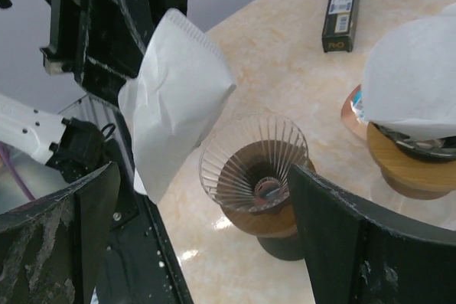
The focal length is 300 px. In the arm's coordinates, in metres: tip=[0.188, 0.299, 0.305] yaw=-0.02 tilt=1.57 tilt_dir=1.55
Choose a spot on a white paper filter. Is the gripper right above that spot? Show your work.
White paper filter: at (171, 106)
Spot straight below the gripper: (290, 291)
Error right in the picture: about -0.005 m
Error up in the picture: about 0.020 m
Picture right, in the arm's axes = (cos(yaw), sin(yaw)) = (cos(-0.02), sin(-0.02)) = (1.000, -0.020)
Picture up, in the arm's axes = (-sin(yaw), cos(yaw)) = (0.020, 1.000)
Move = error right * picture right + error up * picture up = -0.005 * (1.000, -0.020) + 0.020 * (0.020, 1.000) = (-0.005, 0.020) m
Target = tip + move = (0.188, 0.299) + (-0.005, 0.020) = (0.183, 0.319) m
Distance to move = sqrt((-0.005)^2 + 0.020^2) = 0.021 m
Lined up (within 0.02 m)? 0.021 >= 0.02, so no
